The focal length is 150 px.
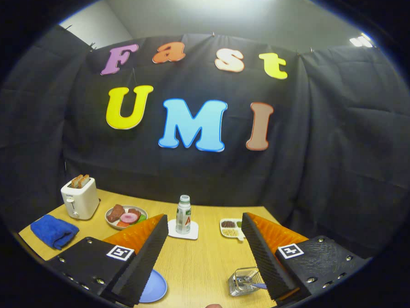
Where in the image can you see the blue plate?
[155, 286]

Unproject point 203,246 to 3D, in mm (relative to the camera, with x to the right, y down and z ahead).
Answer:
(-7, 396, 466)

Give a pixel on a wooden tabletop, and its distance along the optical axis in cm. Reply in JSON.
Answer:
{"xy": [202, 266], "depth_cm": 34.7}

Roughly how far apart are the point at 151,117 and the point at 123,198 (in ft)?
1.88

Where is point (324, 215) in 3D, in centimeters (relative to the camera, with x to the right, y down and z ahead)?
(64.3, 37.6, 54.3)

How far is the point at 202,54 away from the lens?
0.73 meters

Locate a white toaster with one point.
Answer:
(80, 198)

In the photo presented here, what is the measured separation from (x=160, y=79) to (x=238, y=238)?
1001 millimetres

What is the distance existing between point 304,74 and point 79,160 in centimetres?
171.7

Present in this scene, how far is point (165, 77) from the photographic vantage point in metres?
0.74

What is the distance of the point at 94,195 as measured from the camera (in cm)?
57.2

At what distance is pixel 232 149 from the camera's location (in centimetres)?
79.4

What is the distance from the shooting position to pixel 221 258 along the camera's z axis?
0.40 metres

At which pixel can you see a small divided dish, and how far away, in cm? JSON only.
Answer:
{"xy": [231, 228], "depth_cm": 59.1}

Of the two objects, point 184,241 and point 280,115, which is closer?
point 184,241

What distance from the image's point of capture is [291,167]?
0.77 m

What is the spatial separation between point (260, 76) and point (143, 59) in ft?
2.43

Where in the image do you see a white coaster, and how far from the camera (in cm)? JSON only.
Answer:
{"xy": [193, 232], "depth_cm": 54.6}

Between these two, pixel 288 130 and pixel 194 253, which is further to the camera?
pixel 288 130

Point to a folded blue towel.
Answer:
(53, 231)

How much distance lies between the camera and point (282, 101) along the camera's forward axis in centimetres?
77.8

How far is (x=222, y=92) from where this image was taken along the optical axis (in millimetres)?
760
